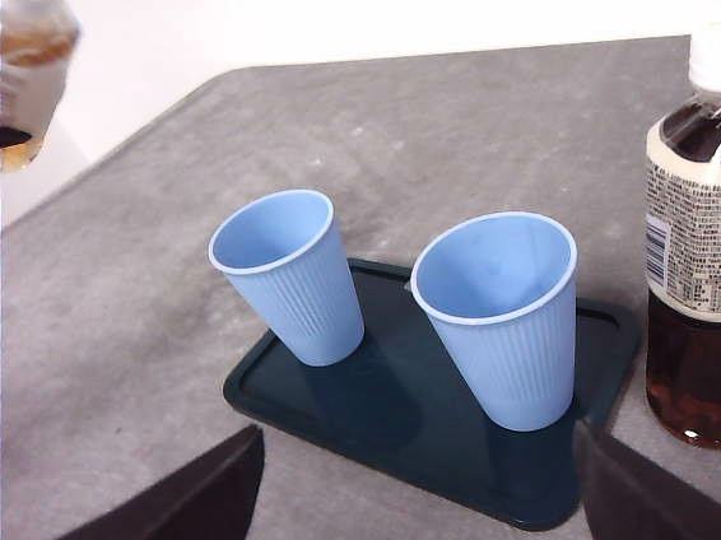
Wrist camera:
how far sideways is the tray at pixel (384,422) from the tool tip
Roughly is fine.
Left: 0.02 metres.
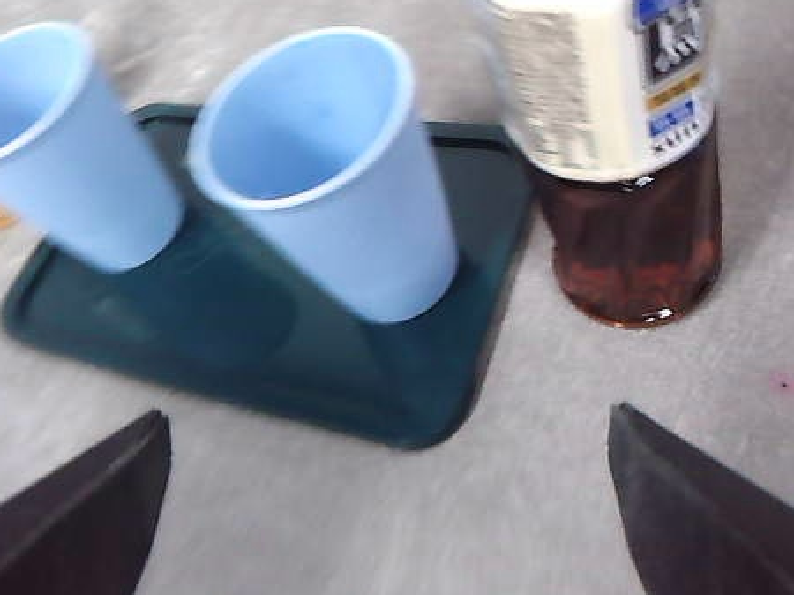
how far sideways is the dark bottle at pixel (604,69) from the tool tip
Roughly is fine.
Right: 0.06 metres.
